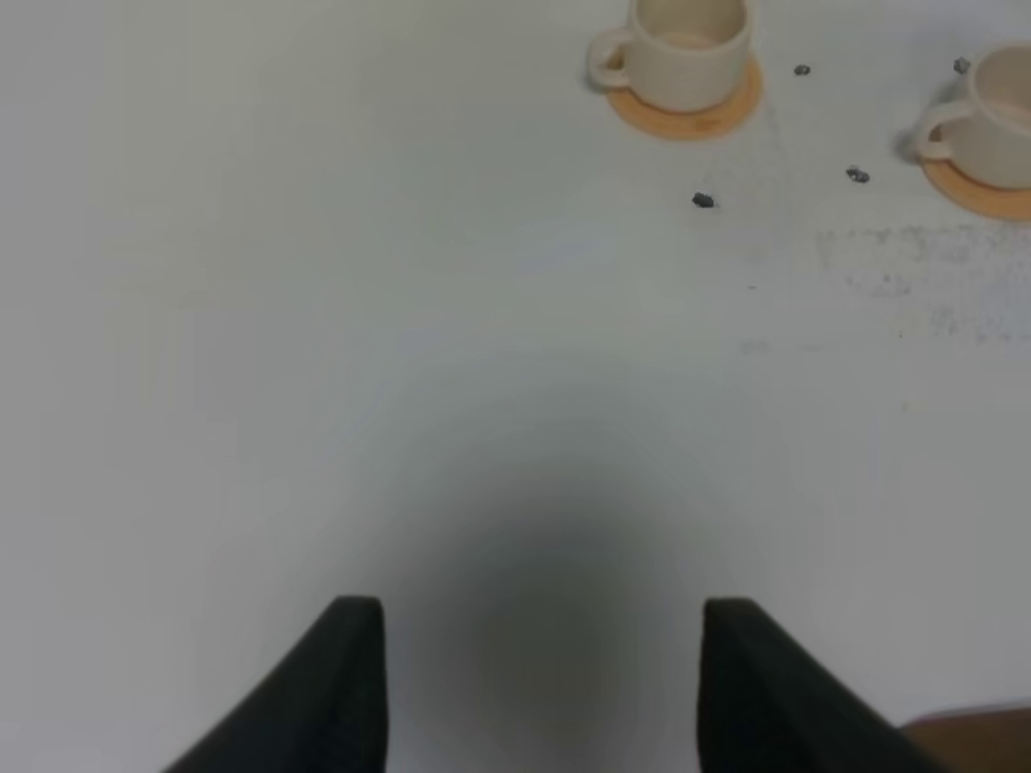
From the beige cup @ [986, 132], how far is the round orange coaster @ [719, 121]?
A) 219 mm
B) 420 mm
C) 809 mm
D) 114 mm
D) 114 mm
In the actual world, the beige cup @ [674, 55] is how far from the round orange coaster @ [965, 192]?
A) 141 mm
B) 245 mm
A) 141 mm
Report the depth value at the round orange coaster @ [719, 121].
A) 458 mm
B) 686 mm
A) 458 mm
